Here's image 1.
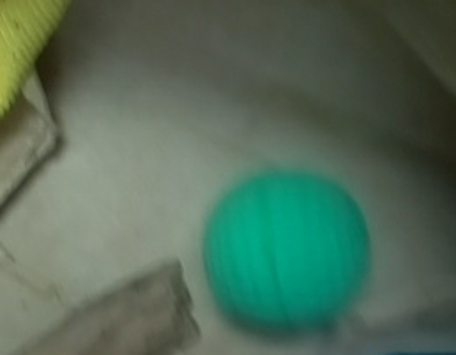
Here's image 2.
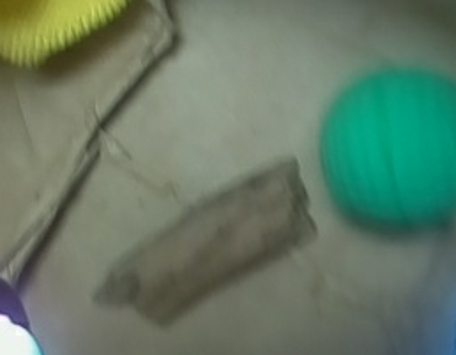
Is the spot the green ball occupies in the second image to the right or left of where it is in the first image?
right

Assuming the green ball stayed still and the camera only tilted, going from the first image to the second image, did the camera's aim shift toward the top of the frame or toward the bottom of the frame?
toward the bottom of the frame

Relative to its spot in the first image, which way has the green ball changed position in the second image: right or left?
right

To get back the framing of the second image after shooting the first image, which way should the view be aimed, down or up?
down

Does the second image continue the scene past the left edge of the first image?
yes

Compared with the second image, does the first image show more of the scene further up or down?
up

